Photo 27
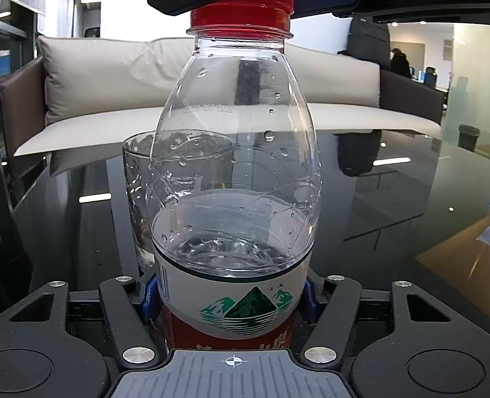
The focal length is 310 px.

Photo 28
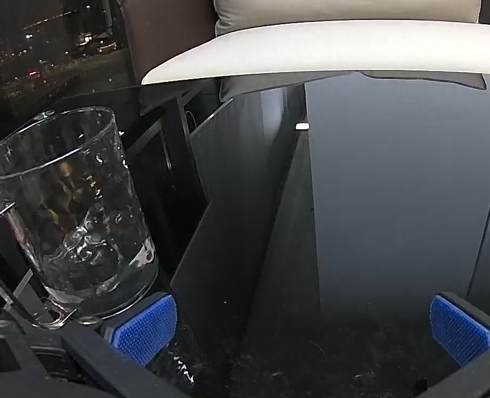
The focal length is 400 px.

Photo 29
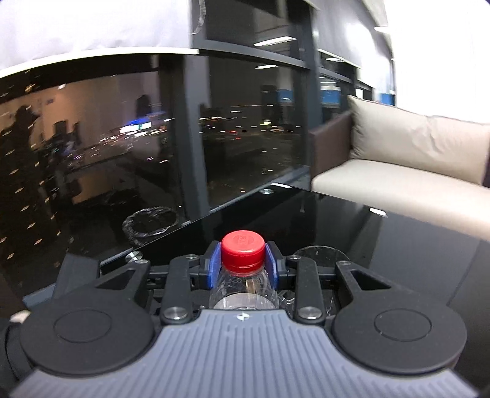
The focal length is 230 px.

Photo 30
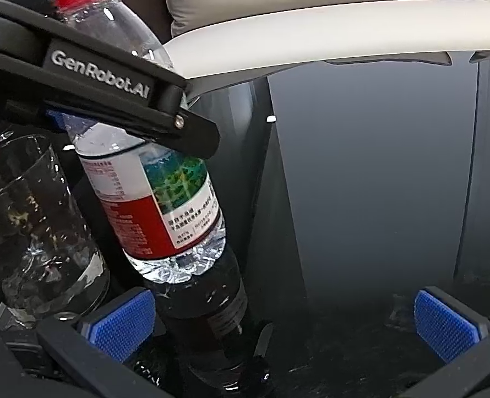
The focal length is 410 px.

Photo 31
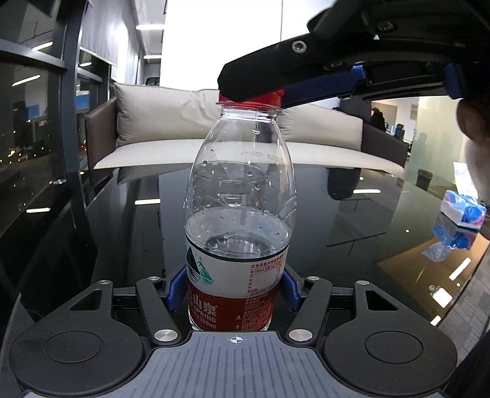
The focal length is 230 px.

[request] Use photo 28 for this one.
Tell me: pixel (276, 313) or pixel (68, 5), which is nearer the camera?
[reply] pixel (276, 313)
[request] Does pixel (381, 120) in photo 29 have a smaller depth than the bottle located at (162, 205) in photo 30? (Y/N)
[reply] N
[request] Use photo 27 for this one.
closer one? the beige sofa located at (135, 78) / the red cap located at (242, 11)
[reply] red cap
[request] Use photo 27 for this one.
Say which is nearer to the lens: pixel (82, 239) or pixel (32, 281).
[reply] pixel (32, 281)
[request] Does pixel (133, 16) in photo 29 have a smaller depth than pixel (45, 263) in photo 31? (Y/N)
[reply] N
